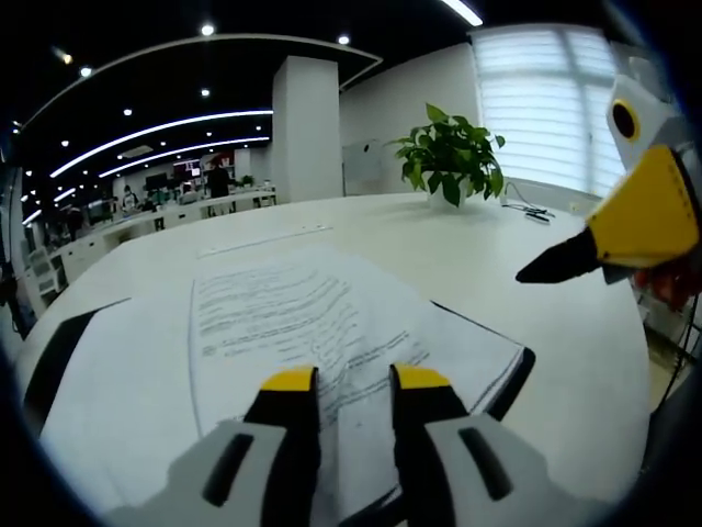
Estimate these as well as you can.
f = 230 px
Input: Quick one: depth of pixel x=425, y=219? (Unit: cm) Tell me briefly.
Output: Approximately 56 centimeters.
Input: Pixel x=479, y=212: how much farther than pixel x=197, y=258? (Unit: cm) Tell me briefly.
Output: Approximately 35 centimeters.
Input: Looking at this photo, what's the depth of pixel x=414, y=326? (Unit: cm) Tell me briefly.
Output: 15 centimeters or so.
